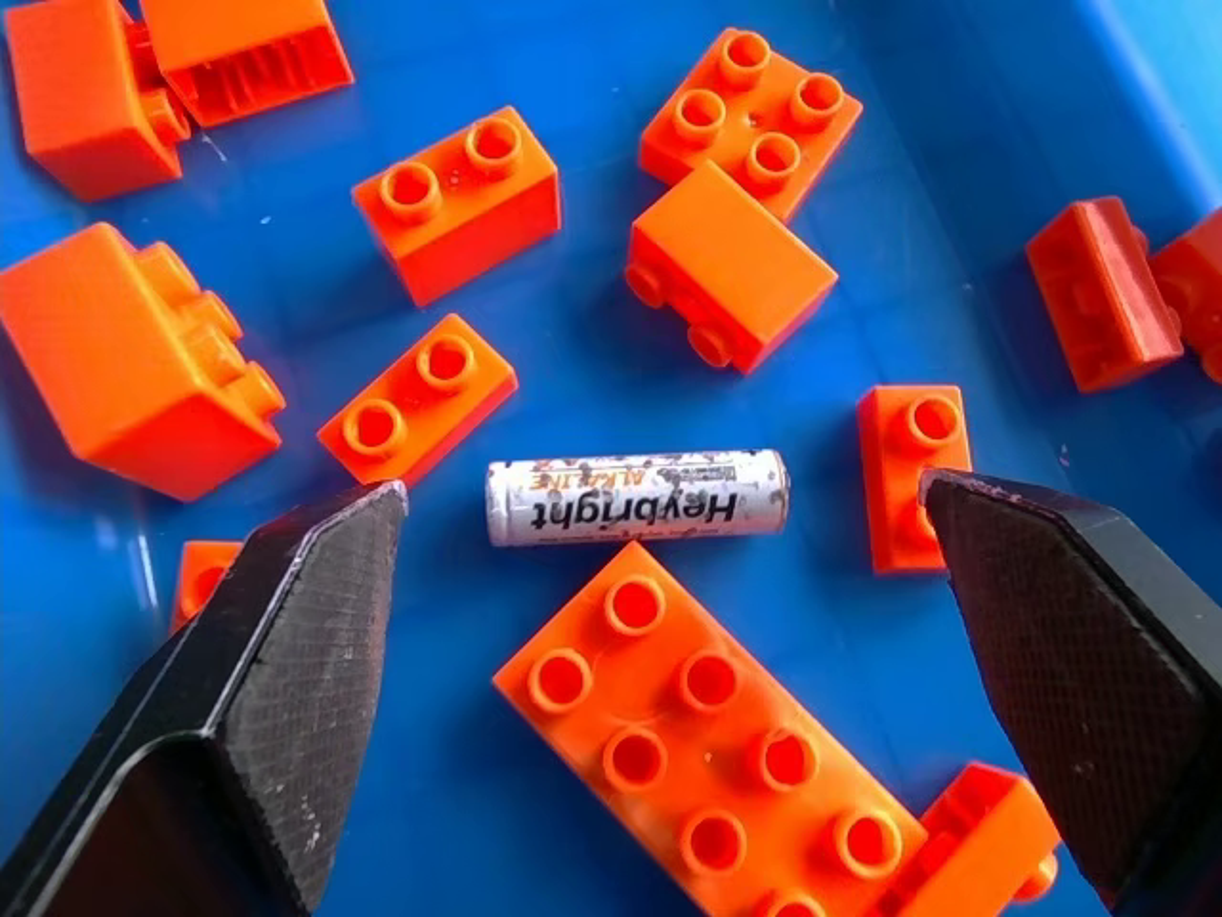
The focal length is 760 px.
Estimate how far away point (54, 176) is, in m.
0.138
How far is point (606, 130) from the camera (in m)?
0.155
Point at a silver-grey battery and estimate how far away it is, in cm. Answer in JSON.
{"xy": [634, 497], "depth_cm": 12.0}
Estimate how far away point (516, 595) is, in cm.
13.0
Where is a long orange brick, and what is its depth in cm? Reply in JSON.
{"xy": [707, 734], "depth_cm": 11.2}
